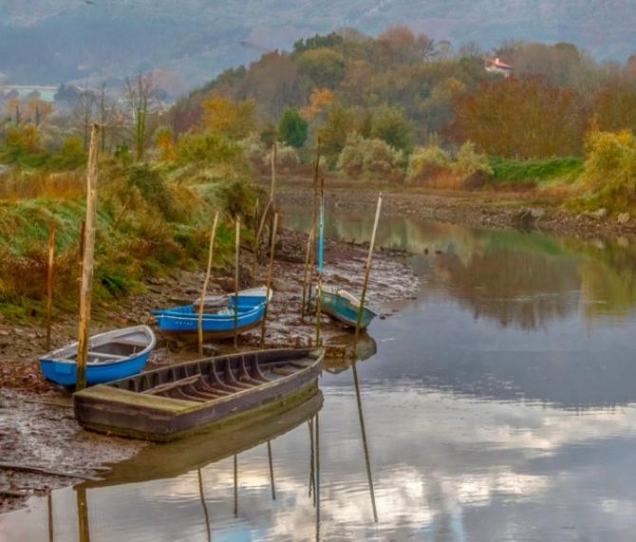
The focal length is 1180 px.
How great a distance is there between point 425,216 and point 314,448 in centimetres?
5602

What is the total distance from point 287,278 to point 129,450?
17.9 metres

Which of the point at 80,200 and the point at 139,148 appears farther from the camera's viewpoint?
the point at 139,148

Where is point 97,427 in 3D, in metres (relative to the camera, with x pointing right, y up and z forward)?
(-3.39, -2.41, 18.11)

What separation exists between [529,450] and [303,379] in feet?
14.6

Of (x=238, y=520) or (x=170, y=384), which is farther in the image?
(x=170, y=384)

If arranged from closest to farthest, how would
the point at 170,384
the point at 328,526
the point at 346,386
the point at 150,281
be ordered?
the point at 328,526
the point at 170,384
the point at 346,386
the point at 150,281

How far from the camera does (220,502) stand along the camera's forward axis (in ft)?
53.7

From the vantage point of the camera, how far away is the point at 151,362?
77.6 feet

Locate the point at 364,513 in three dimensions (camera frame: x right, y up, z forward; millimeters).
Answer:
(630, -3314, 16125)

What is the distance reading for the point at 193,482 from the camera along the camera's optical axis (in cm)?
1709

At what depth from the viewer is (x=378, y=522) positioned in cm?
1573

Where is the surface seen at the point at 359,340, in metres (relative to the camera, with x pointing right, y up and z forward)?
(0.99, -1.67, 28.38)

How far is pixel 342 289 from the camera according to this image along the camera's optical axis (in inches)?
1305

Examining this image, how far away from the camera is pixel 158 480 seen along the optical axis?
667 inches

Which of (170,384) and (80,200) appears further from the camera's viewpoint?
(80,200)

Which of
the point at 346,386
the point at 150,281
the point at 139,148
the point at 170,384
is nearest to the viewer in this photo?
the point at 170,384

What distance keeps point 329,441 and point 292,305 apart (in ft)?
36.8

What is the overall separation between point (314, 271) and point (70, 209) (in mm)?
9352

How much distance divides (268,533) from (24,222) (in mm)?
15059

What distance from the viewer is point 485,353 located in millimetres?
27969

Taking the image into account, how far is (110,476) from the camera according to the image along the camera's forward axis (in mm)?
16734

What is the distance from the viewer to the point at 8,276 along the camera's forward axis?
24.6 meters
